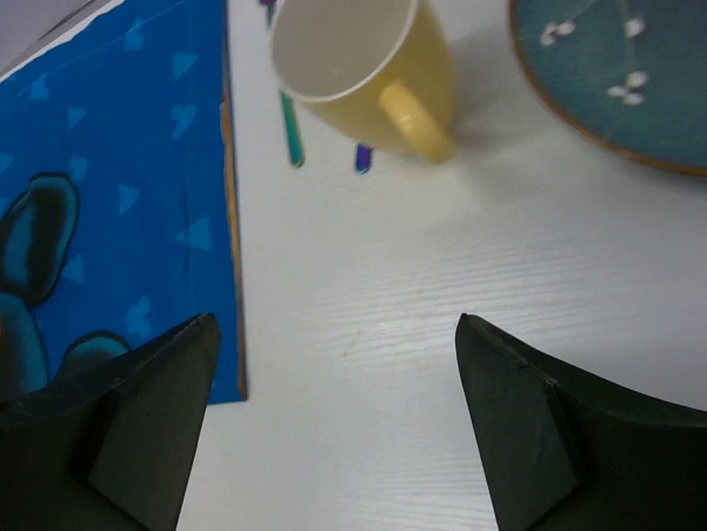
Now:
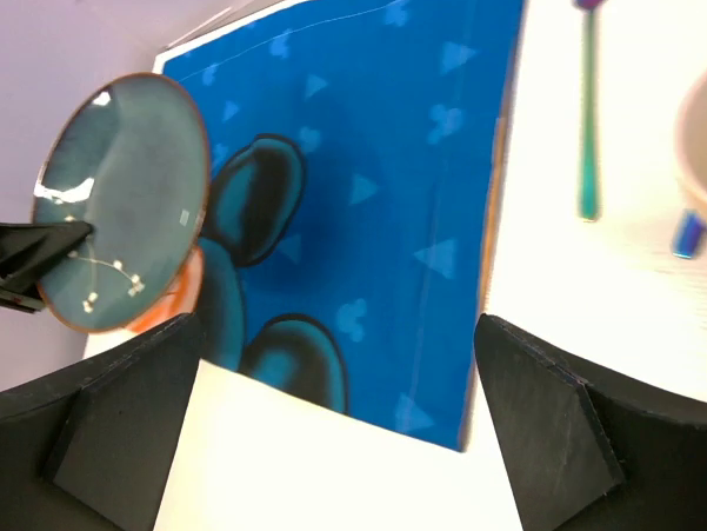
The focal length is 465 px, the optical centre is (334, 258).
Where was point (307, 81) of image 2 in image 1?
[68, 115]
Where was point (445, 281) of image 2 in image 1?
[205, 254]
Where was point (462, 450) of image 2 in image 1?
[246, 398]
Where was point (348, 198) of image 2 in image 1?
[117, 208]
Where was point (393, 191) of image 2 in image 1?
[152, 190]
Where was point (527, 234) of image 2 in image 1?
[258, 192]
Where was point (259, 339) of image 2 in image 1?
[61, 371]
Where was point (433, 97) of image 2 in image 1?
[171, 101]
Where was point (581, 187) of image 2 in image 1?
[288, 142]
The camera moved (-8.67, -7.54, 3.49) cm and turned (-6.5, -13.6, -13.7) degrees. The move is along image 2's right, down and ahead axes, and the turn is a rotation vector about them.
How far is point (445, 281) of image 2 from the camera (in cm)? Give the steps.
Same point in image 1: (205, 254)
Lens distortion: small
Without the rotation = (205, 254) rotated by (6.5, 13.6, 13.7) degrees = (328, 185)
Parallax in x = 328 - 445 = -117 px
Pixels from centre = 328 - 334 = -6 px
Depth = (focal length × move right - pixels from centre × move ahead) / parallax = (465 × (-8.67) - (-6) × 3.49) / (-117) = (-4031.55 - (-20.94)) / (-117) = -4010.61 / (-117) = 34.3 cm
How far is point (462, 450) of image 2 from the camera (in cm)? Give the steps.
Same point in image 1: (246, 398)
Lens distortion: small
Without the rotation = (246, 398) rotated by (6.5, 13.6, 13.7) degrees = (334, 329)
Parallax in x = 334 - 462 = -128 px
Pixels from centre = 334 - 334 = 0 px
Depth = (focal length × move right - pixels from centre × move ahead) / parallax = (465 × (-8.67) - 0 × 3.49) / (-128) = (-4031.55 - 0) / (-128) = -4031.55 / (-128) = 31.5 cm
